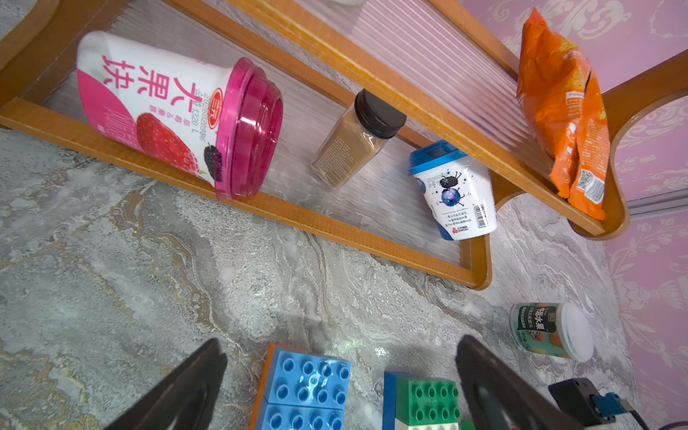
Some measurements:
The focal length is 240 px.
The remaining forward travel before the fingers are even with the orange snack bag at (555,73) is 16 centimeters.
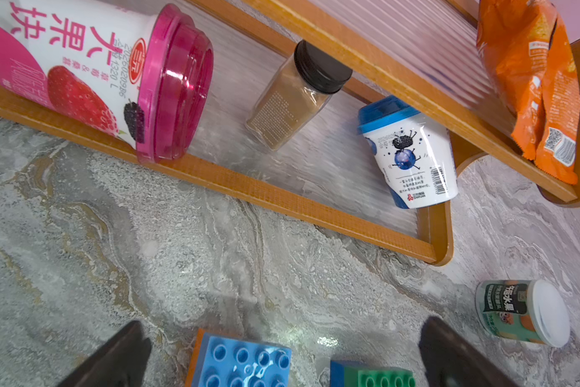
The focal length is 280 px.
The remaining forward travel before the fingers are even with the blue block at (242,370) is 5 centimeters.
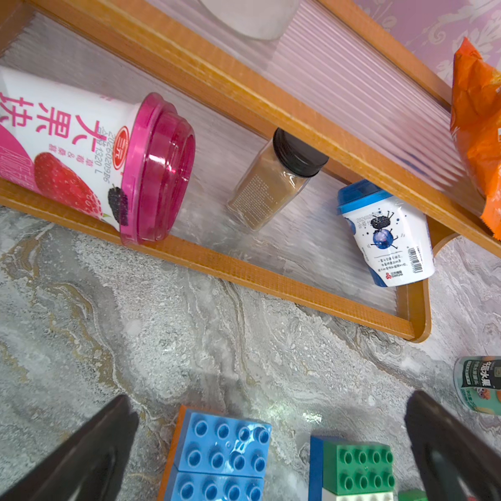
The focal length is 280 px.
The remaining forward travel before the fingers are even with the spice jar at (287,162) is 14 centimeters.
